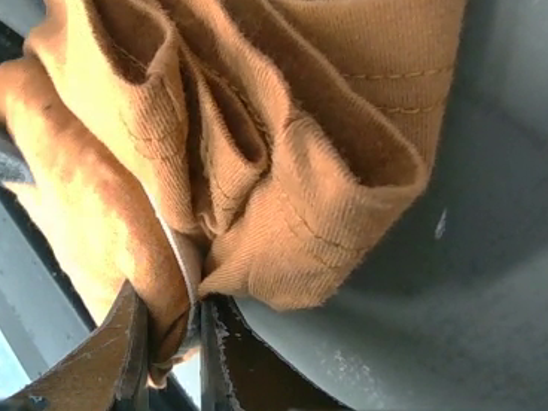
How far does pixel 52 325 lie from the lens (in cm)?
26.7

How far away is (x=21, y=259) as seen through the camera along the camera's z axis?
0.269m

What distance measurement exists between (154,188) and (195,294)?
27mm

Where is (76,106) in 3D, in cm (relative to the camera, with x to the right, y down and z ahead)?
(-4.1, -2.1, 11.8)

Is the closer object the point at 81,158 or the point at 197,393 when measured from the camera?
the point at 197,393

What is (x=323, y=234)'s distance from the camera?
8.9 centimetres

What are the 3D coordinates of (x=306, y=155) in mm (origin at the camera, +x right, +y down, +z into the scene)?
(4, -7, 85)

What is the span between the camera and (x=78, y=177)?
12.2cm

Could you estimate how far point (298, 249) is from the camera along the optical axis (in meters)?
0.095

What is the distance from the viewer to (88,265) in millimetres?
132

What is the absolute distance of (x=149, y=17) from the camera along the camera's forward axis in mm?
95

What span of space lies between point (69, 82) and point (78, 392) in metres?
0.067

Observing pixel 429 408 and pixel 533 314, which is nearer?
pixel 533 314

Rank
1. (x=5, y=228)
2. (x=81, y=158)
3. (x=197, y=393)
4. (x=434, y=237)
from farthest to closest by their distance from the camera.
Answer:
(x=5, y=228), (x=81, y=158), (x=434, y=237), (x=197, y=393)

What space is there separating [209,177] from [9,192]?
0.651ft

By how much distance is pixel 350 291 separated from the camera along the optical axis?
0.396ft

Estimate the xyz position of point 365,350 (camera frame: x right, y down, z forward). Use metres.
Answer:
(0.019, 0.030, 0.124)

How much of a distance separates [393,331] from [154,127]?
6.0cm

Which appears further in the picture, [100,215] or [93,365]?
[100,215]

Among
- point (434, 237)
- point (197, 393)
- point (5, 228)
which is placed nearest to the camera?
point (197, 393)

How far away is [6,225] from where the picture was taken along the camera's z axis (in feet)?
0.883
